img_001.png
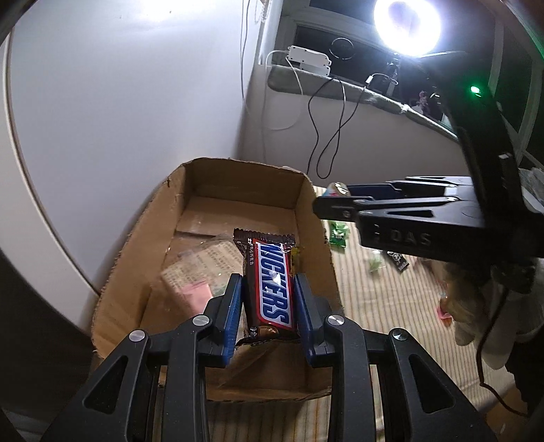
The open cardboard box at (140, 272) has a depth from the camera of 162 mm.
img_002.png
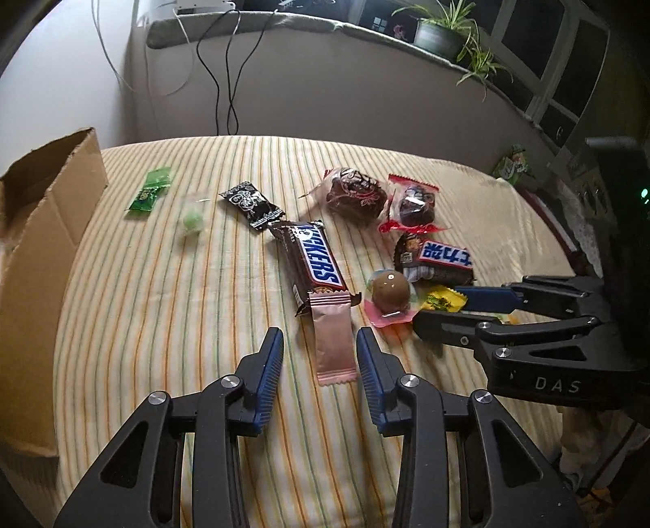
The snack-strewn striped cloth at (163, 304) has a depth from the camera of 123 mm.
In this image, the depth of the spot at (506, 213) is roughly 296 mm.
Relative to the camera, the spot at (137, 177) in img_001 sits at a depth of 182 mm.
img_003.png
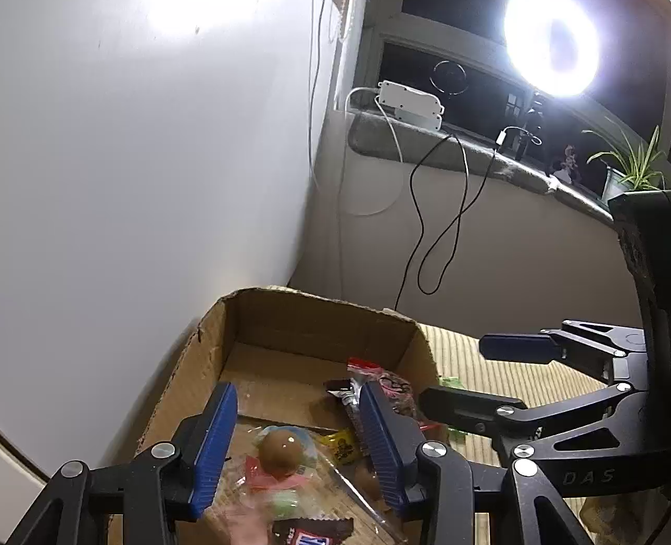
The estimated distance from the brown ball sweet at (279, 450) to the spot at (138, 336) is 102 mm.
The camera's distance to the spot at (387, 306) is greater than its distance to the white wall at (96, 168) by 619 mm.
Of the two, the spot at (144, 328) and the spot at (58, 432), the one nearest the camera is the spot at (58, 432).
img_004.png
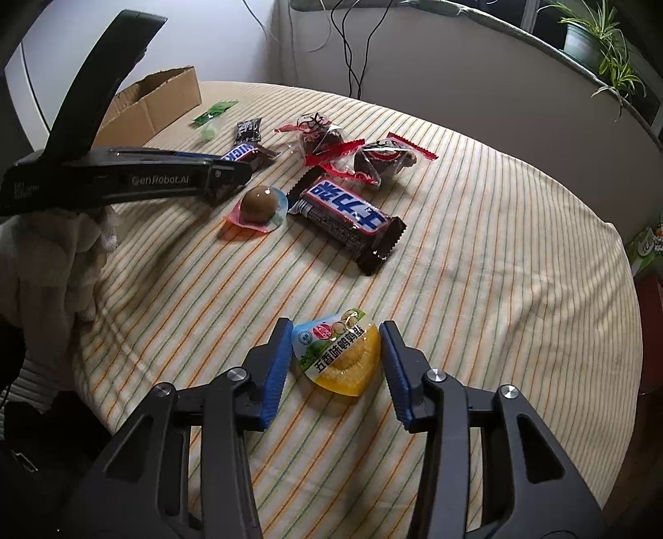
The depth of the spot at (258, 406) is 64 mm.
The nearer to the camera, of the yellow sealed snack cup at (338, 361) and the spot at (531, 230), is the yellow sealed snack cup at (338, 361).
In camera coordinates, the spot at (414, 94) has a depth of 478 mm.
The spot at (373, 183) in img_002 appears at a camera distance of 180 mm.
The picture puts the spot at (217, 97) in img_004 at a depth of 297 mm.
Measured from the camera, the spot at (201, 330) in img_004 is 126 mm away.
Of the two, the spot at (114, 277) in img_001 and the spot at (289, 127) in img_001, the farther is the spot at (289, 127) in img_001.
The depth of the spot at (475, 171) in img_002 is 342 mm.
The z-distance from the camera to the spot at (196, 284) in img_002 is 136 mm.
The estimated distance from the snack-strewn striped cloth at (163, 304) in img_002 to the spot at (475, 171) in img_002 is 457 mm.
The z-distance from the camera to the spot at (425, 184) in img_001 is 137 mm.
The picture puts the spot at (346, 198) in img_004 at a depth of 154 mm.
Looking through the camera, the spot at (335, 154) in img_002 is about 266 mm away.
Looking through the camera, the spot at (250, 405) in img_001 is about 122 mm away.
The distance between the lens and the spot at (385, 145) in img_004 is 174 mm.
